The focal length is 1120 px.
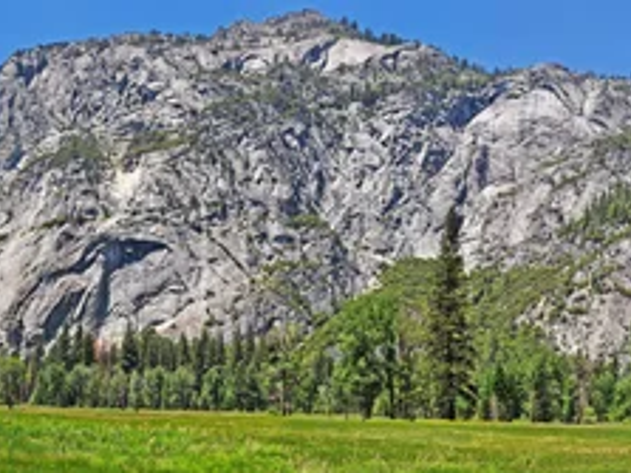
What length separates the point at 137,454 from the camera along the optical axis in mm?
33027

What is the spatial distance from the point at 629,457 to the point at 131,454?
16.8 metres

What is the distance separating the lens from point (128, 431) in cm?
4220

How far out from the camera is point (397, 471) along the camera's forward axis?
29.1 metres

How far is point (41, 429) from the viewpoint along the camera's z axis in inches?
1581

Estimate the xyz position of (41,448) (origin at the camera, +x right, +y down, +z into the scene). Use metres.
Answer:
(-7.76, 6.11, 33.80)

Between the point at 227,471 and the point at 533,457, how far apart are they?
13.1 metres

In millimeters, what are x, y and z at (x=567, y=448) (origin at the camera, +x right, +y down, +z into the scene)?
(9944, 8415, 43438)

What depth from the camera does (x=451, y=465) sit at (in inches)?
1217

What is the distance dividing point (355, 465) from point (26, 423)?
17.0m

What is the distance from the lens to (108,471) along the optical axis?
27483 millimetres

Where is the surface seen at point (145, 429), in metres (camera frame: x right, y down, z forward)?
(-6.60, 7.63, 45.98)

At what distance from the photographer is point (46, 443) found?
117 feet

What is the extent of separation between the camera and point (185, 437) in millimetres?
40022

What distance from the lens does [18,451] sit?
32435 mm

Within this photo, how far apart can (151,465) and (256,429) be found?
2629 cm
